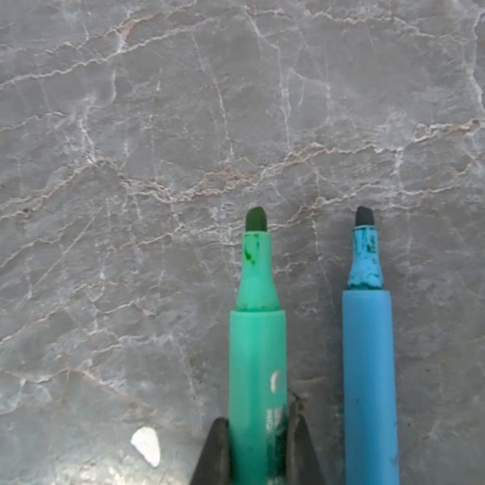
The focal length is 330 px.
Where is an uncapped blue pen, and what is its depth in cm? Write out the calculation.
Position in the image: (370, 400)
Opposite edges: (343, 382), (395, 380)
Size in the image = √((395 - 343)² + (382 - 380)²) = 52 px
True size ≈ 1.5 cm
Distance = focal length · true size / size in the image = 330 · 1.5 / 52 = 9.5 cm
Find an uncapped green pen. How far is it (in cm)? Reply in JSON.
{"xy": [255, 363], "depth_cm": 8.2}
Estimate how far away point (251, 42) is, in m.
0.129
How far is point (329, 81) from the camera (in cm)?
12.5
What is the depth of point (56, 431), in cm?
11.4
